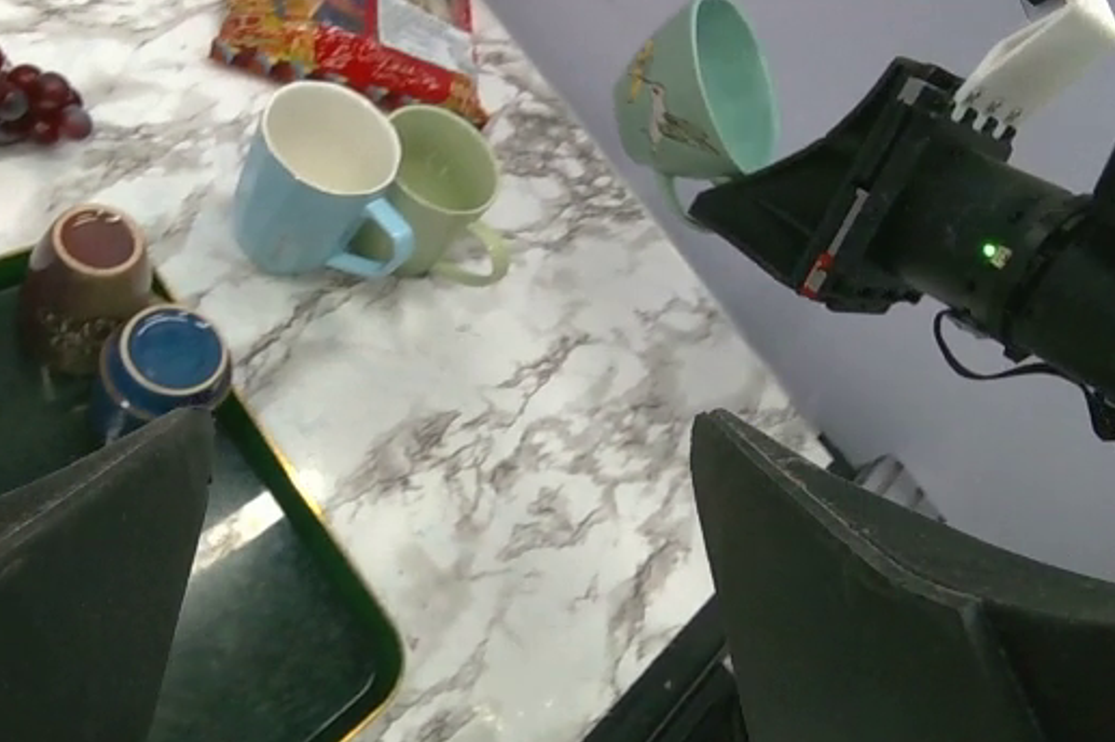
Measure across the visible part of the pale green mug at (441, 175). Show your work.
Physical size ≈ 12.5 cm
Endpoints: (434, 106), (453, 282)
Apparent size = √((453 − 434)² + (282 − 106)²) = 177 px
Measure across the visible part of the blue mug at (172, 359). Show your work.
Physical size ≈ 6.3 cm
Endpoints: (95, 385), (222, 344)
Apparent size = √((222 − 95)² + (385 − 344)²) = 133 px
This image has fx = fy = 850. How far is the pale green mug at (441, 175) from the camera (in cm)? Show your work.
Distance = focal length × physical size / apparent size = 850 × 12.5 / 177 = 60.0 cm
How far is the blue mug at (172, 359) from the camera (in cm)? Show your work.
Distance = focal length × physical size / apparent size = 850 × 6.3 / 133 = 40.3 cm
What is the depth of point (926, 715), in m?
0.071
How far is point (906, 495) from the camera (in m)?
0.746
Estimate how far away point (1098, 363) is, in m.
0.278
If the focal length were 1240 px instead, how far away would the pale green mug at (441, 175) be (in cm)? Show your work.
Distance = focal length × physical size / apparent size = 1240 × 12.5 / 177 = 87.6 cm
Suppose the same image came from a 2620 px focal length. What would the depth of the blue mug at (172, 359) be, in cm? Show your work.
Distance = focal length × physical size / apparent size = 2620 × 6.3 / 133 = 124.1 cm
